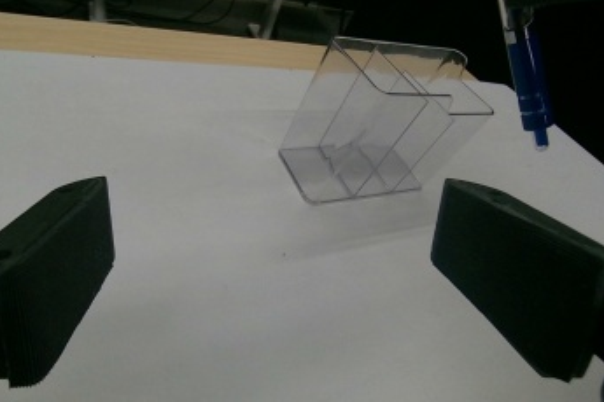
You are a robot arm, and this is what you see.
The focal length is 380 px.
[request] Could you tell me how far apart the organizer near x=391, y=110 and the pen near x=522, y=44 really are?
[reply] About 7.1 centimeters
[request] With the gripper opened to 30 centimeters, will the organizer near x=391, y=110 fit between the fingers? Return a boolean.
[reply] True
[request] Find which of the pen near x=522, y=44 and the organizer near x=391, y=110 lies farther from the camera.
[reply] The organizer
